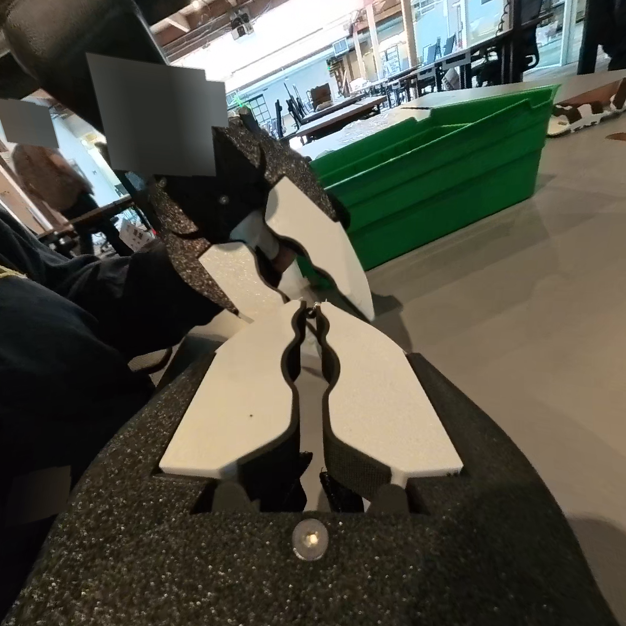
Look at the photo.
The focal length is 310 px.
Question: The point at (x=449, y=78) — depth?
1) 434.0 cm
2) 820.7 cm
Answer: 1)

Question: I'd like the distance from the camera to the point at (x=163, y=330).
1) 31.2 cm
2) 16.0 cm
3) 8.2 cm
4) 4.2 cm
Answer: 1)

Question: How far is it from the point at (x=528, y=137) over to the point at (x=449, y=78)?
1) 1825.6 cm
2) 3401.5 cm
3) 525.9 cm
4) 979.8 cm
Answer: 3)

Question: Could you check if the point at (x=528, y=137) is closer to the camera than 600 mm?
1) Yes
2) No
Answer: 1)

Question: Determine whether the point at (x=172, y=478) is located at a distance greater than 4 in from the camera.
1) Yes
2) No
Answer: 2)

